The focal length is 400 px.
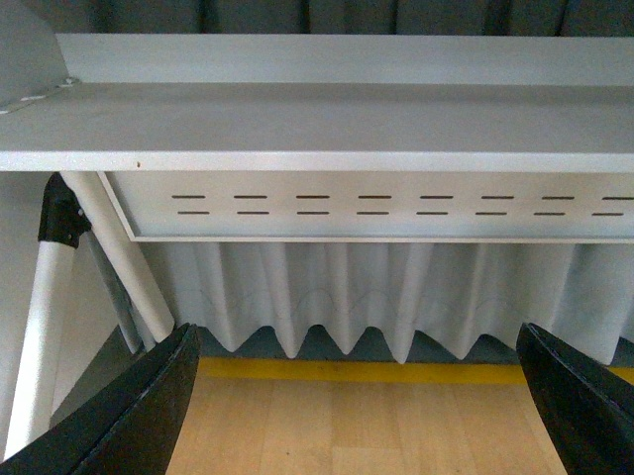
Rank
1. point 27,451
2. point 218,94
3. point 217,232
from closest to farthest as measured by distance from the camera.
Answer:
point 27,451 → point 218,94 → point 217,232

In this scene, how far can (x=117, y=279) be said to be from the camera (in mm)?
681

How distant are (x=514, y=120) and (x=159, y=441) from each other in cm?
45.9

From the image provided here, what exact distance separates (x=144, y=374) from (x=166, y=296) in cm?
72.4

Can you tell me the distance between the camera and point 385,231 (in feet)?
1.892

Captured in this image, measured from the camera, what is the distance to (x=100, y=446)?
0.204 feet

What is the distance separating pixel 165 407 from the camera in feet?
0.267

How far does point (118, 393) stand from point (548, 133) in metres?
0.450

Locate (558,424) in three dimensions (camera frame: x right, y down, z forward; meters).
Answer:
(0.051, 0.038, 0.083)

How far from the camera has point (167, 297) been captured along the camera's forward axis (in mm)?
754

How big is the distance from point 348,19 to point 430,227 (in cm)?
29.8

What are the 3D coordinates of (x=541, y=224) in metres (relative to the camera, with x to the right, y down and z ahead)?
(0.322, -0.027, 0.563)

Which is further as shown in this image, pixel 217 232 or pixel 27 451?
pixel 217 232

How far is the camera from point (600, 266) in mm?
637

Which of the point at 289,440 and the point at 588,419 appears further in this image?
the point at 289,440

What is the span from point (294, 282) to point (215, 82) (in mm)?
357

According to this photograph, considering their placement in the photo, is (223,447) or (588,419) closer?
(588,419)

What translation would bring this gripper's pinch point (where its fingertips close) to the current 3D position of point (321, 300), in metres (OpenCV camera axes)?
(0.000, 0.088, 0.656)

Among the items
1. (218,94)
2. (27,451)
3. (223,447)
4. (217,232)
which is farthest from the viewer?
(223,447)

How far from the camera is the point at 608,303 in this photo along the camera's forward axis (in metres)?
0.650

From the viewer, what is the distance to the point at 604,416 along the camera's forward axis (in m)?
0.071

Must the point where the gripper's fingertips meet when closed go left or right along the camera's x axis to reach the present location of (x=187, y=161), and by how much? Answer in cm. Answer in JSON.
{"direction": "left", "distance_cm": 12.4}

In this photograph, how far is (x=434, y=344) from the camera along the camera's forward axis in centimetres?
80.7

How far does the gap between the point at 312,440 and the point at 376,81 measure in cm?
57.6

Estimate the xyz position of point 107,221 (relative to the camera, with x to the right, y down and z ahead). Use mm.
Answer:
(-279, -30, 524)

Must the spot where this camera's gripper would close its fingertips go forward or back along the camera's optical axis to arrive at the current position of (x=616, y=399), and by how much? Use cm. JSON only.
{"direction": "back", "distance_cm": 3.2}

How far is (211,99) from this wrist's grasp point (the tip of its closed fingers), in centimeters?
43.5
